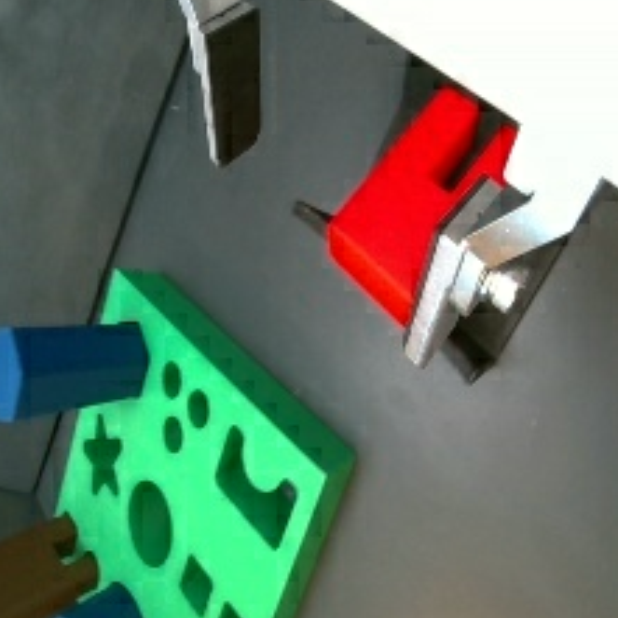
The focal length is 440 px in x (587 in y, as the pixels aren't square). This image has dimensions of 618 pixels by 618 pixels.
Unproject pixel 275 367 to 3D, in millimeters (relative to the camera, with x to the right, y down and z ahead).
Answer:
(-27, 35, 347)

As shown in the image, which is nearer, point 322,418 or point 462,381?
point 462,381

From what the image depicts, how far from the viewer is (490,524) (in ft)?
0.885

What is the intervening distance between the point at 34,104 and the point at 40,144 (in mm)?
26

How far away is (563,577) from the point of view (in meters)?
0.251

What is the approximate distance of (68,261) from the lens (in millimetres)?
431

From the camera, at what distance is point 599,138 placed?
0.065 m

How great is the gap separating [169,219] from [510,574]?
34.2 centimetres

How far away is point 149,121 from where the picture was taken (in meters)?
0.403

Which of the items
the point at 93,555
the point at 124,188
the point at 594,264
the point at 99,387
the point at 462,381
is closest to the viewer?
the point at 594,264

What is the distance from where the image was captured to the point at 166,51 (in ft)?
1.268

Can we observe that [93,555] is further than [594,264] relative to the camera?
Yes

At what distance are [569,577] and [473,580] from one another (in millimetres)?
52

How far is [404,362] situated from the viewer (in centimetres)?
29.8

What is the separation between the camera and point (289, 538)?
11.10 inches

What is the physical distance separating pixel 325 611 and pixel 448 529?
108 mm

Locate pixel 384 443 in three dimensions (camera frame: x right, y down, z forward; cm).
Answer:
(5.2, 6.9, 30.3)

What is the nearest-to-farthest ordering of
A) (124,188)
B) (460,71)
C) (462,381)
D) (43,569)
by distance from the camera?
(460,71)
(462,381)
(43,569)
(124,188)

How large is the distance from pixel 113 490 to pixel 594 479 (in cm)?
35.5

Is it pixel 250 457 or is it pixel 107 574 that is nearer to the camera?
pixel 250 457

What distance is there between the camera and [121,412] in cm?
36.2

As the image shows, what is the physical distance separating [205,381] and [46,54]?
10.21 inches

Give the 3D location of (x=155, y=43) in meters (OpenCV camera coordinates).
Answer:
(-0.136, -0.177, 0.382)
